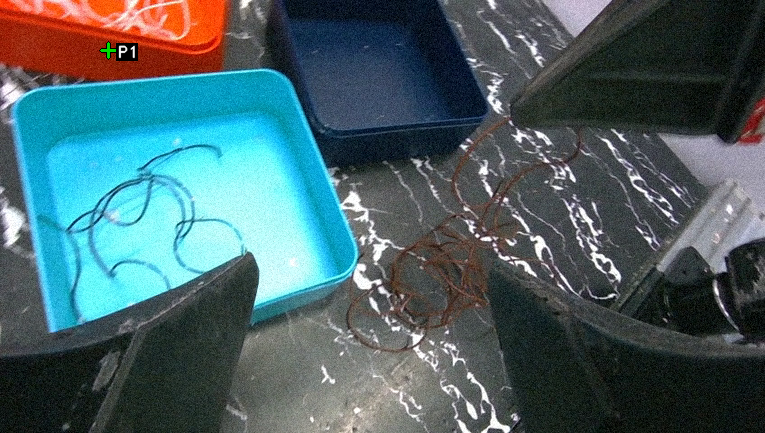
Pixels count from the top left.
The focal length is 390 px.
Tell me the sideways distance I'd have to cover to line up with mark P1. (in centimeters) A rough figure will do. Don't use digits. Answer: Twenty centimetres to the left.
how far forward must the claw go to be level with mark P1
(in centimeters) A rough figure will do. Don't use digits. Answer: Twenty-one centimetres.
